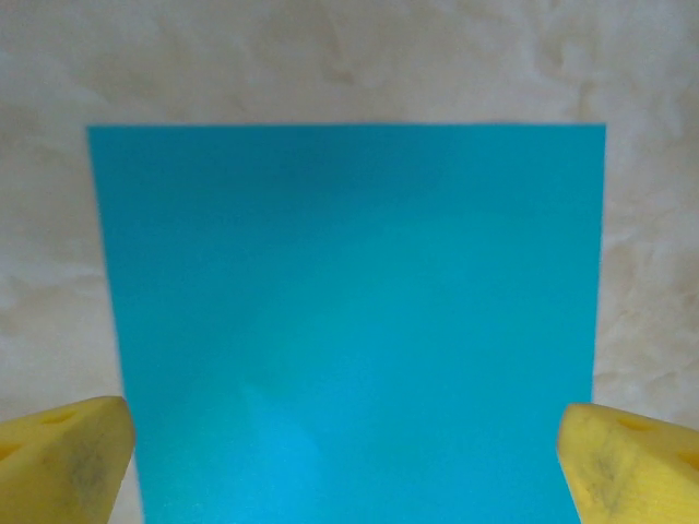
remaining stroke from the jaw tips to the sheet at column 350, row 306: 68 mm
